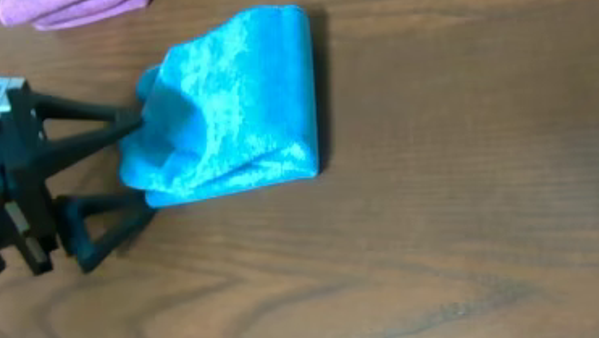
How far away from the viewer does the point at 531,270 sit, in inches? 10.6 inches
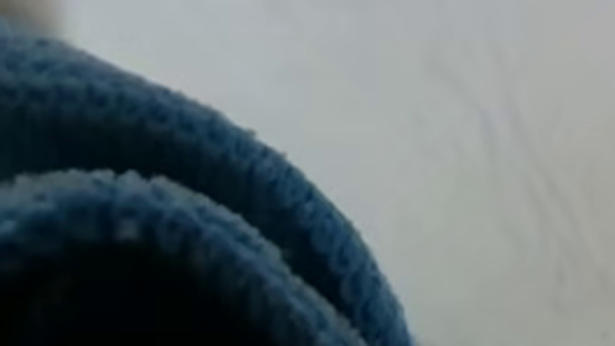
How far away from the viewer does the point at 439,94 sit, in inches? 14.0 inches
